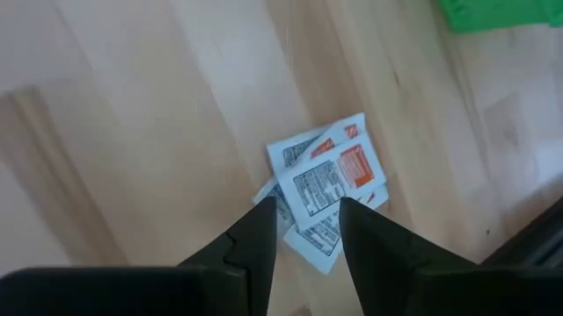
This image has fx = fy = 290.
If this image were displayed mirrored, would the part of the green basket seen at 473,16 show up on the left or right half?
Left
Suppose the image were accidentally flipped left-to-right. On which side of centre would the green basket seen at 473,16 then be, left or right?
Left
